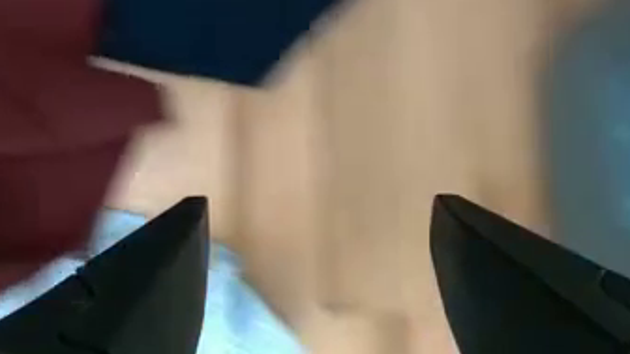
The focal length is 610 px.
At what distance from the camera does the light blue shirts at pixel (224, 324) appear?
About 26.8 centimetres.
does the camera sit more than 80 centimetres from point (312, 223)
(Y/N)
N.
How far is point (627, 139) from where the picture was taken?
About 26.5 centimetres.
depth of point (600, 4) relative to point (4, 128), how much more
About 8.5 centimetres.
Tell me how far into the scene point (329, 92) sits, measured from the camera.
About 31.1 centimetres.
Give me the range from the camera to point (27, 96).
About 23.8 centimetres.
